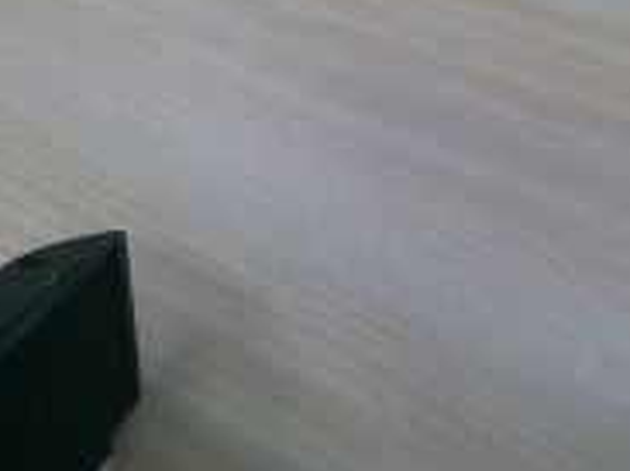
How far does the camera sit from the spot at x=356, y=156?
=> 113mm.
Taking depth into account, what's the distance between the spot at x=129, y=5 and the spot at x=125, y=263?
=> 64mm.
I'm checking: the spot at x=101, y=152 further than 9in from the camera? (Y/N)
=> N.
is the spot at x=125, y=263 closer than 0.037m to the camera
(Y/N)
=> N.
